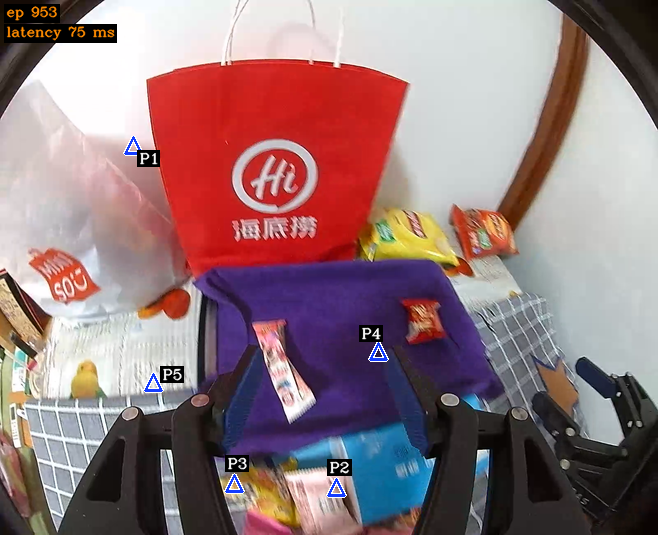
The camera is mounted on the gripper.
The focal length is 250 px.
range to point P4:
0.297 meters.
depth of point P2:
0.172 meters.
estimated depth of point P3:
0.143 meters.
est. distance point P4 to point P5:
0.273 meters.
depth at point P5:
0.228 meters.
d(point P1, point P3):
0.408 meters.
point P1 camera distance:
0.233 meters.
